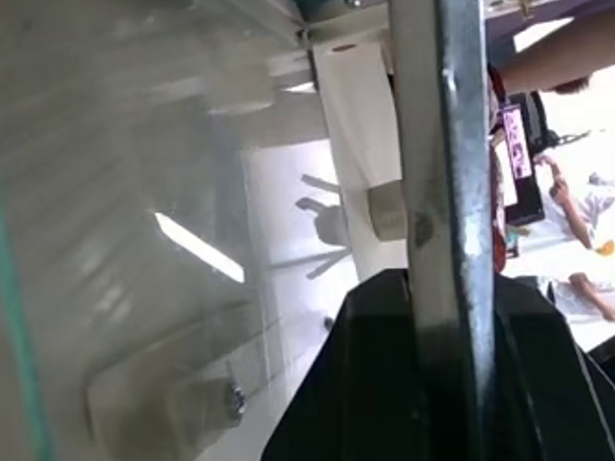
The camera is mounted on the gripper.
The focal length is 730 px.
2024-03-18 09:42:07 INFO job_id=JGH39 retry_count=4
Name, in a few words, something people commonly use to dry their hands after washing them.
A clean towel
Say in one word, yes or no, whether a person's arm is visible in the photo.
Yes
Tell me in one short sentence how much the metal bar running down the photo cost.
I can't tell what the metal bar cost from a photo.
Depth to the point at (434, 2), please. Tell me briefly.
It's roughly 6.4 centimetres from the lens.
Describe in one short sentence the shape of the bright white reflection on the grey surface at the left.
It is a thin, straight, slanted strip.
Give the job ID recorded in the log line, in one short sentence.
The job ID is JGH39.
